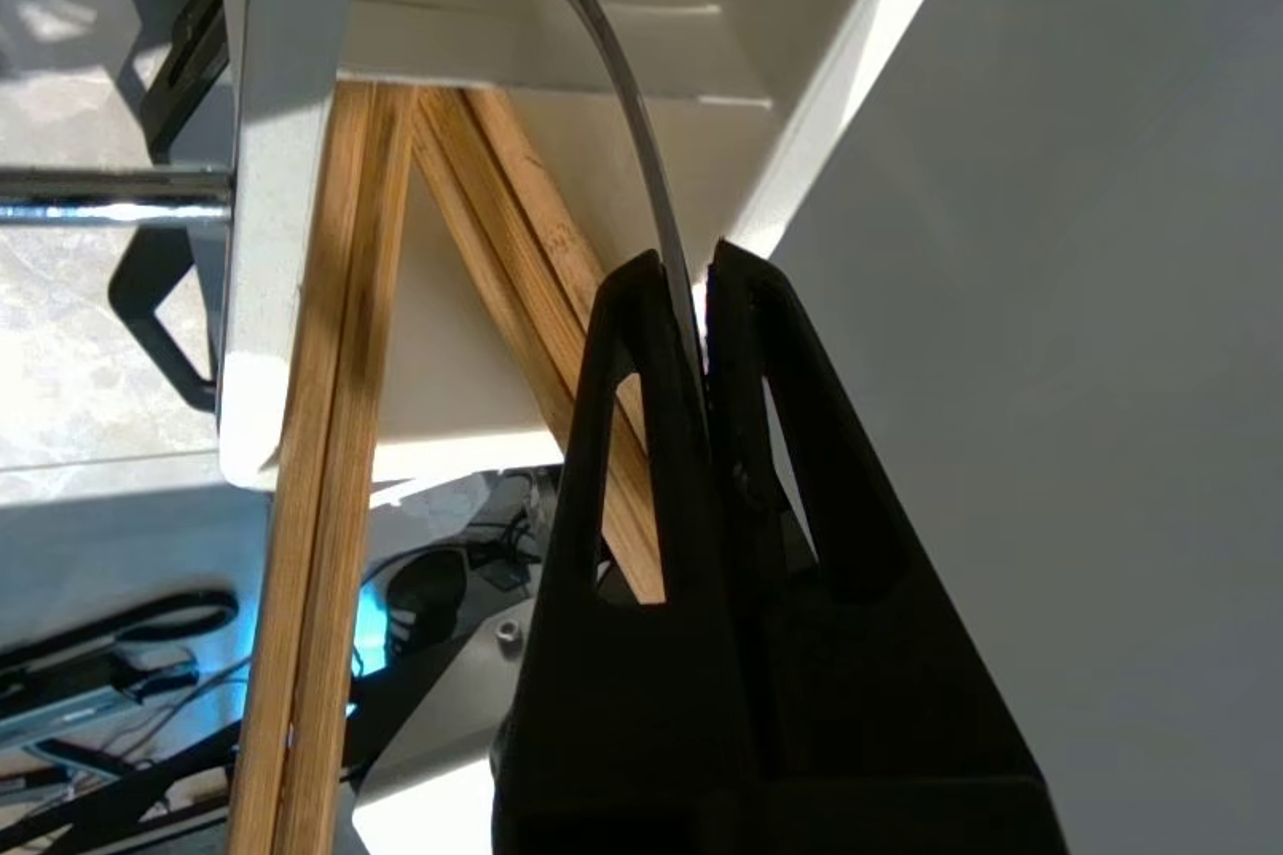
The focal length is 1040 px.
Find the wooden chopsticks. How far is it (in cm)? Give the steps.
Location: (337, 386)
Opposite edges: (278, 477), (370, 488)
Apparent span = √((370 − 278)² + (488 − 477)²) = 93 px
Real span ≈ 1.5 cm
Distance = focal length × real span ÷ apparent span = 1040 × 1.5 ÷ 93 = 16.8 cm
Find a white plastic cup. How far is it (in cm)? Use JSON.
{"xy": [289, 147], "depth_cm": 12.4}
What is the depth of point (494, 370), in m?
0.193
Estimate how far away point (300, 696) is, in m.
0.158
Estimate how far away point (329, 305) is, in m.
0.173
